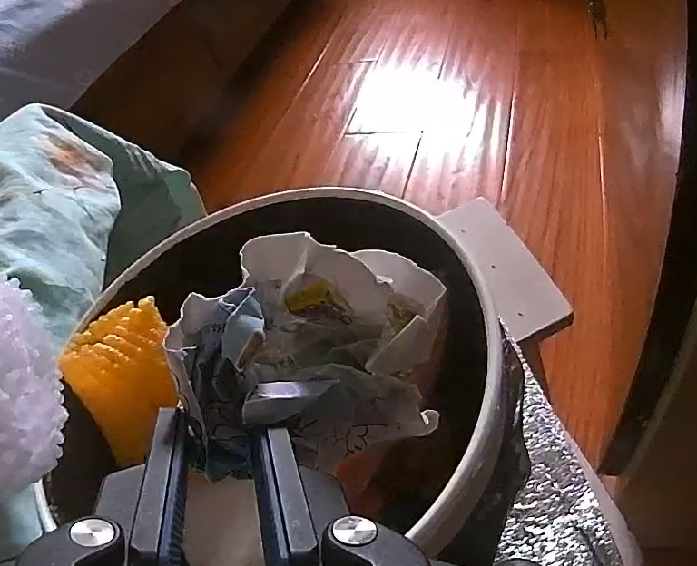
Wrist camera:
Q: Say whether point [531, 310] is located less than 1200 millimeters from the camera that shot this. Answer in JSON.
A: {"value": true}
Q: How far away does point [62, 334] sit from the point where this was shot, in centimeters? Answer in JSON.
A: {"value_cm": 25.6}
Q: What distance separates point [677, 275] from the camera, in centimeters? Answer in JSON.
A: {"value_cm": 23.0}
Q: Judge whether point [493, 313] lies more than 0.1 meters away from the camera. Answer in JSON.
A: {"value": true}
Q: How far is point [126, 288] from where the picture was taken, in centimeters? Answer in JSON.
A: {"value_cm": 26.7}
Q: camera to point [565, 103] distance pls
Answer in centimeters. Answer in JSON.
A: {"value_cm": 95.6}
